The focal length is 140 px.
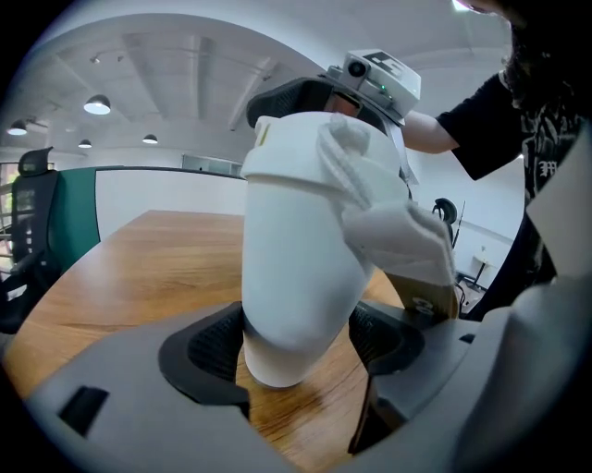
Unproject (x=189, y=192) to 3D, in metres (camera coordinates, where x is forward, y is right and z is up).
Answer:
(0.663, -0.611, 0.246)

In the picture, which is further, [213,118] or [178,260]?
[213,118]

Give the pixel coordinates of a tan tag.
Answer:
[427,296]

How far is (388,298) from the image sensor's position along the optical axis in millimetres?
275

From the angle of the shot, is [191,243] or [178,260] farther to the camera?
[191,243]

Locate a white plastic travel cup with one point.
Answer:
[297,277]

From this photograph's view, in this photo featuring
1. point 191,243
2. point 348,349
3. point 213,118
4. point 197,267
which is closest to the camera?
point 348,349

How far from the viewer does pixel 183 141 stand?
12.440 ft

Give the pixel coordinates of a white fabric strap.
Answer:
(388, 222)

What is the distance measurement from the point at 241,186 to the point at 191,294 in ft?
2.571

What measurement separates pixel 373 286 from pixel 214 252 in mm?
420

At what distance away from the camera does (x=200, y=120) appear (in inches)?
147.93

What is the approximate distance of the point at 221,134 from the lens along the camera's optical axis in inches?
170.11

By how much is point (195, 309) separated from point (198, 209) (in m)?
0.760

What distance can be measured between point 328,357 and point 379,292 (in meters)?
0.231

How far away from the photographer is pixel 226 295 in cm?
20.6

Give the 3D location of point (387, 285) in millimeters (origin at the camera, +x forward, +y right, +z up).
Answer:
(341, 254, -139)

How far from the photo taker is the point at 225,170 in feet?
18.361

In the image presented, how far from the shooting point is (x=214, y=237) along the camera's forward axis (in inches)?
16.63

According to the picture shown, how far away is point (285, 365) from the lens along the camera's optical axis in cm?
9.0
